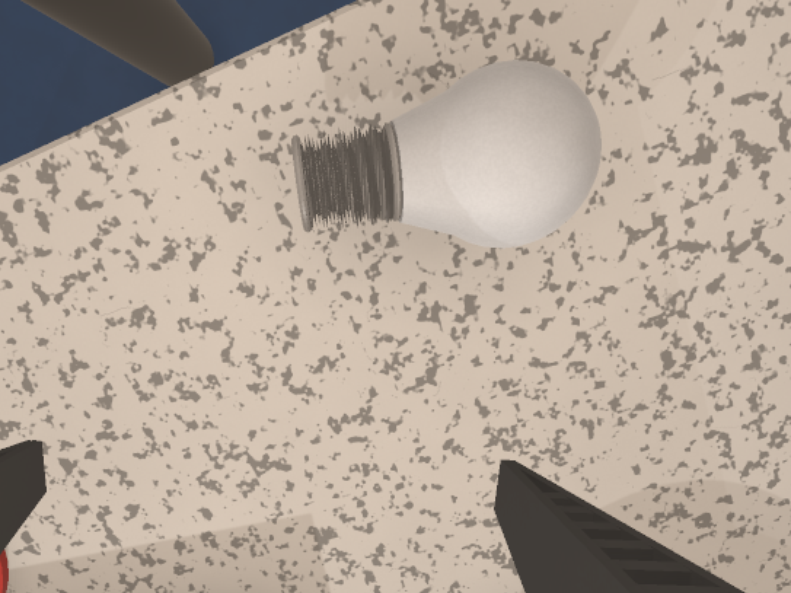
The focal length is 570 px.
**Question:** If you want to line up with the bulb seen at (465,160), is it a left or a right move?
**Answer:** Right

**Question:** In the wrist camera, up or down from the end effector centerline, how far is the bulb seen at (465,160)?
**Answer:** Up: 6.3 cm

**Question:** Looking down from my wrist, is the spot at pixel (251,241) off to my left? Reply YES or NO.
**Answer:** YES

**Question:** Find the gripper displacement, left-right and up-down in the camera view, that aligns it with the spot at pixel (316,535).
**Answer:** Right: 0.6 cm / down: 6.7 cm

